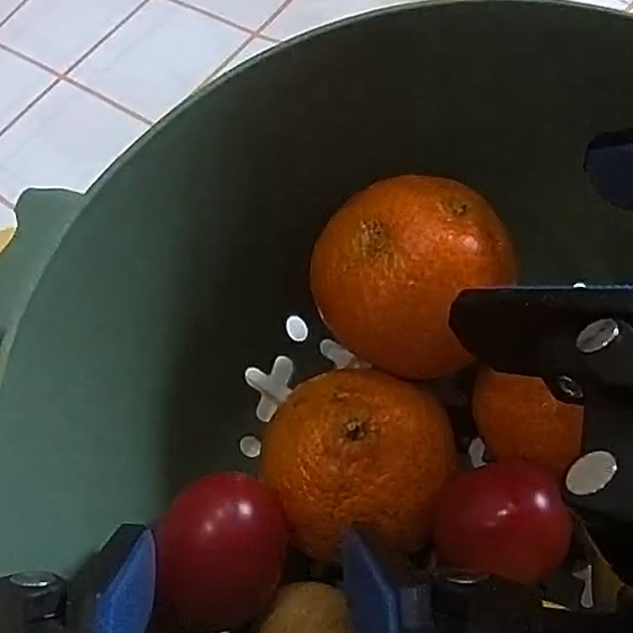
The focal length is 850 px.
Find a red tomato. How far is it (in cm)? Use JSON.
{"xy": [220, 538], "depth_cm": 16.9}
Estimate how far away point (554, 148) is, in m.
0.19
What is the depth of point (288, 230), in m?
0.19
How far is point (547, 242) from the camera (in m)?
0.21
